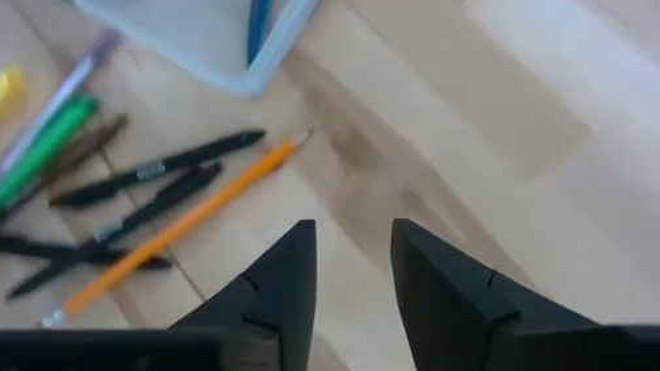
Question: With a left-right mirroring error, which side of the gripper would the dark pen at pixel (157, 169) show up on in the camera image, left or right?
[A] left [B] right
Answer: [B]

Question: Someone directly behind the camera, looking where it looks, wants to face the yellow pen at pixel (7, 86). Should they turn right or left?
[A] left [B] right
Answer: [A]

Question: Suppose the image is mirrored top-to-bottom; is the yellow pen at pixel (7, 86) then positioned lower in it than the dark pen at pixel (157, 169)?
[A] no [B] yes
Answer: [B]

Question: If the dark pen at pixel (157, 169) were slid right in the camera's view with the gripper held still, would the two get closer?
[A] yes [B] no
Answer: [A]

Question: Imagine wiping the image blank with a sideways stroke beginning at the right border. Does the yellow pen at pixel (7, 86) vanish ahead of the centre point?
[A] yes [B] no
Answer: [B]

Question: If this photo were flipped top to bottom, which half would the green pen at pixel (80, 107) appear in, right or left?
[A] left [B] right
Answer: [A]

